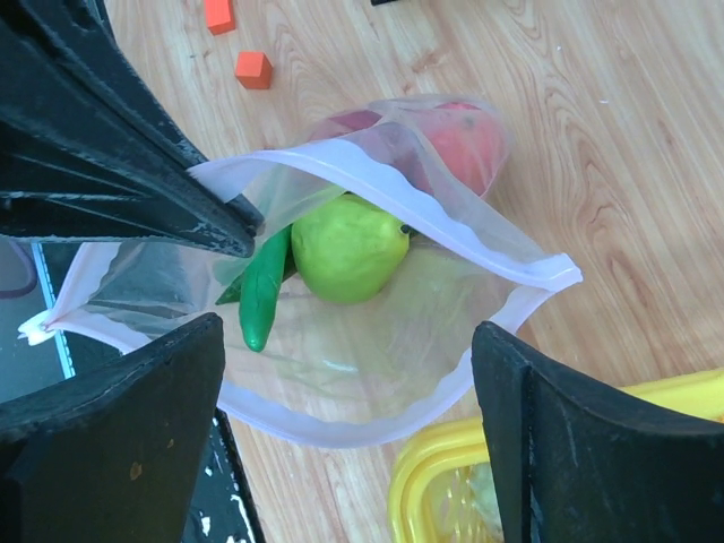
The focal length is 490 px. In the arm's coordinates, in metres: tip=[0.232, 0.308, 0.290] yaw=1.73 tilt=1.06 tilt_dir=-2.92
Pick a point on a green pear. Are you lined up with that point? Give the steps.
Green pear: pixel (346, 247)
Where the gripper would land if lowered vertically: (397, 347)
Offset right in the picture ≈ -0.021 m
Offset up in the picture ≈ 0.055 m
Picture right, in the arm's axes = (cos(yaw), sin(yaw)) = (cos(1.73), sin(1.73)) = (-0.159, 0.987)
Picture up, in the arm's axes = (-sin(yaw), cos(yaw)) = (-0.987, -0.159)
Move = offset right * picture right + offset up * picture up = -0.021 * (-0.159, 0.987) + 0.055 * (-0.987, -0.159) = (-0.051, -0.029) m
New position = tip + move = (0.232, 0.308) + (-0.051, -0.029) = (0.181, 0.279) m
Length of the move = sqrt((-0.051)^2 + (-0.029)^2) = 0.059 m
Lined up (within 0.02 m)? 0.059 >= 0.02, so no
